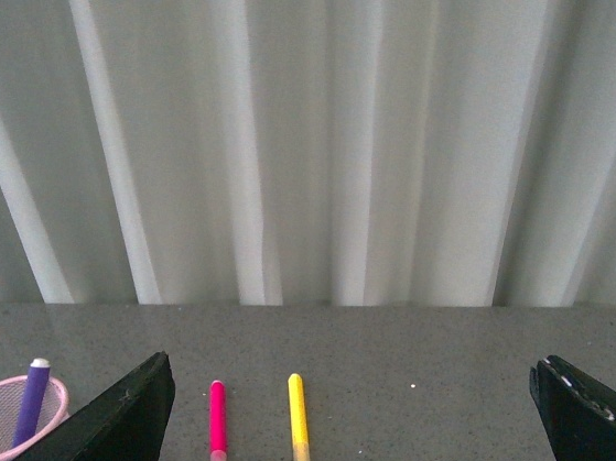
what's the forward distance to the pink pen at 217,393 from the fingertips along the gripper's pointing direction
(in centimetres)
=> 27.2 centimetres
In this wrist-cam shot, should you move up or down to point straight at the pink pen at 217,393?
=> down
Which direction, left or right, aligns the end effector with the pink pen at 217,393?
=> left
